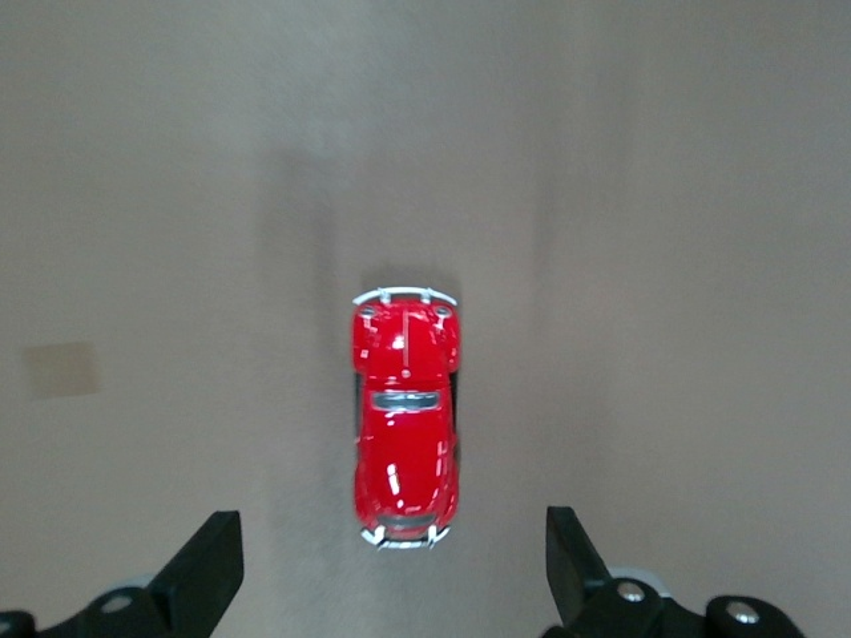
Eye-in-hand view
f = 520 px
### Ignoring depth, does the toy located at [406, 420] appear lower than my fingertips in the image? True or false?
False

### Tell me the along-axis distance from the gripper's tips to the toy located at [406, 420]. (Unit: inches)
1.3 inches

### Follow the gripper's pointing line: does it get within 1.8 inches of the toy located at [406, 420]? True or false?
True

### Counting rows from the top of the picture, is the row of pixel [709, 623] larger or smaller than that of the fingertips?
Larger

